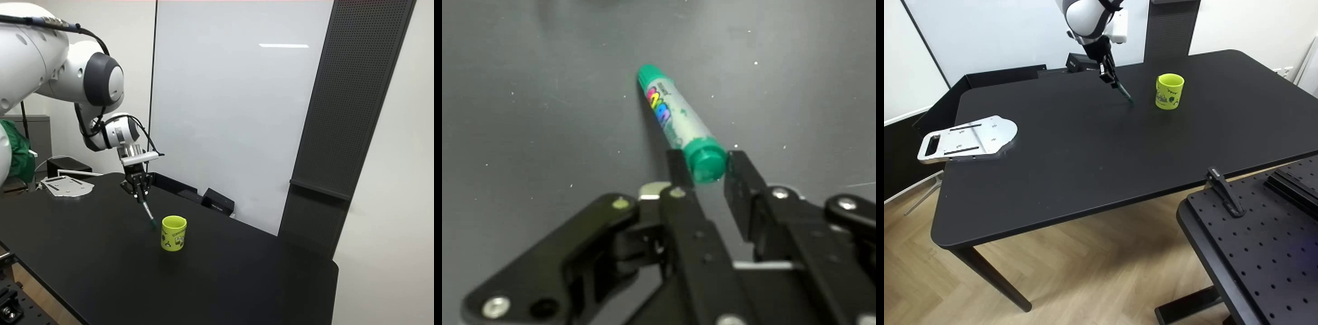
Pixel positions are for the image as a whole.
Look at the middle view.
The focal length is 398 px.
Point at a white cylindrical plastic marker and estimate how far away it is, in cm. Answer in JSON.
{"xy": [681, 117], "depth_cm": 20.0}
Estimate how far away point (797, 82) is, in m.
0.262
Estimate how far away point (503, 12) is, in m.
0.294
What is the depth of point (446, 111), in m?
0.297
